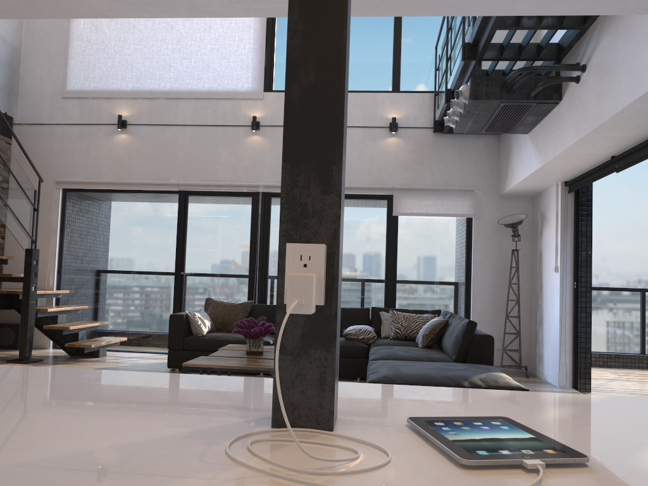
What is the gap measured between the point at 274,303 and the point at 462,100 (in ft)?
11.2

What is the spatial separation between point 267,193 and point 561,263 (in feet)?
11.4

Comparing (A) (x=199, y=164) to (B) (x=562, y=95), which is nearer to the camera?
(B) (x=562, y=95)

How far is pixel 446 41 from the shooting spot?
569 cm

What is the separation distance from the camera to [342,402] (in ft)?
3.63

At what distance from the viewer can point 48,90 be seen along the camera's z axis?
7.26 m

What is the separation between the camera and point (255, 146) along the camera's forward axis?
698cm

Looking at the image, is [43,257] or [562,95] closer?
[562,95]

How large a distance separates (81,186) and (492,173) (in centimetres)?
511

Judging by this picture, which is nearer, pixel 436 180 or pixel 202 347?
pixel 202 347

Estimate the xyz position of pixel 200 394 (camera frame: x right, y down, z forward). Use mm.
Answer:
(-251, 290, 1137)

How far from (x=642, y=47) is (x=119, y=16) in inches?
111

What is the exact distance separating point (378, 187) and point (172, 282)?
2.82m

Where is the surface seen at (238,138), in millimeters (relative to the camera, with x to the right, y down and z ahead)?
(-1062, -1406, 7001)

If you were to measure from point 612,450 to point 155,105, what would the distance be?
712 cm

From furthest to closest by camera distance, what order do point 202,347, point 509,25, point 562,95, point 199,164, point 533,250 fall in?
point 199,164 > point 533,250 > point 202,347 > point 562,95 > point 509,25

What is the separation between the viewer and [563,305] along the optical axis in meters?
5.59

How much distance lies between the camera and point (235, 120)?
23.0ft

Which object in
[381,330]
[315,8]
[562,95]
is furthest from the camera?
[381,330]

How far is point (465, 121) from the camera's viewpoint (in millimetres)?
5148

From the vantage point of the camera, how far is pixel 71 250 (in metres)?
7.17

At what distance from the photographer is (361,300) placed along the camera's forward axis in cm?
683

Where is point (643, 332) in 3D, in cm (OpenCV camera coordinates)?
(425, 108, 747)
